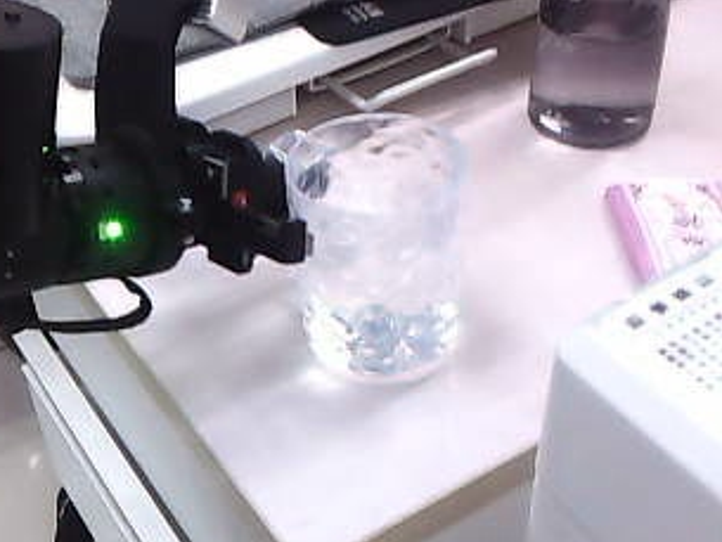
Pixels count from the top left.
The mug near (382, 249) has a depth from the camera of 44.5 centimeters.
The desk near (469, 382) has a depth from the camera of 49.3 centimeters.
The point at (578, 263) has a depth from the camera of 55.5 centimeters.
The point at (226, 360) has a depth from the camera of 50.5 centimeters.
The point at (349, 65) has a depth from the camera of 63.0 centimeters.
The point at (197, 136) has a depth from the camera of 46.8 centimeters.
